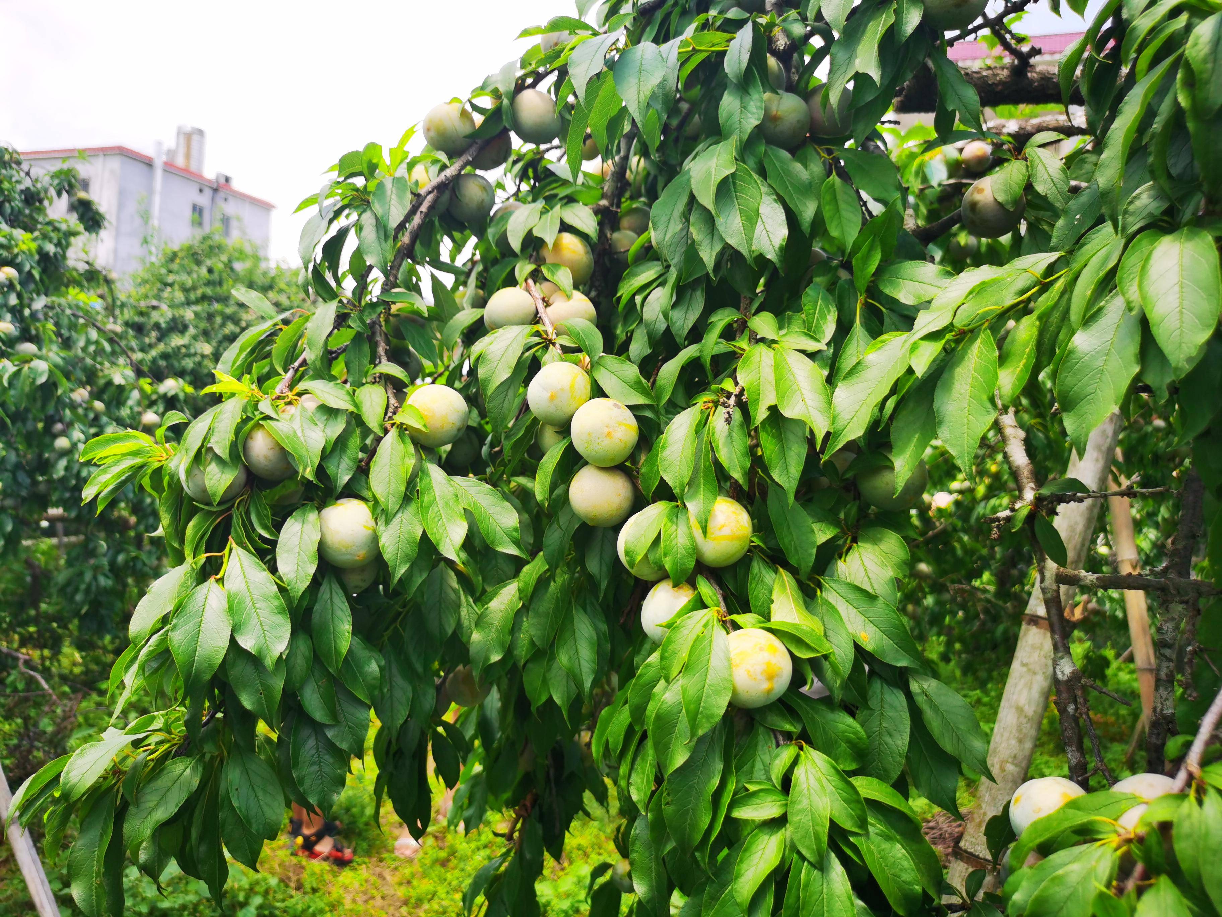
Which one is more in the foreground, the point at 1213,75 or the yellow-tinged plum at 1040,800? the point at 1213,75
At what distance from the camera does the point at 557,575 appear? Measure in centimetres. 91.1 centimetres
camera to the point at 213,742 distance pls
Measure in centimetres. 86.3 centimetres
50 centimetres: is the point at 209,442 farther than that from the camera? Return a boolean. true
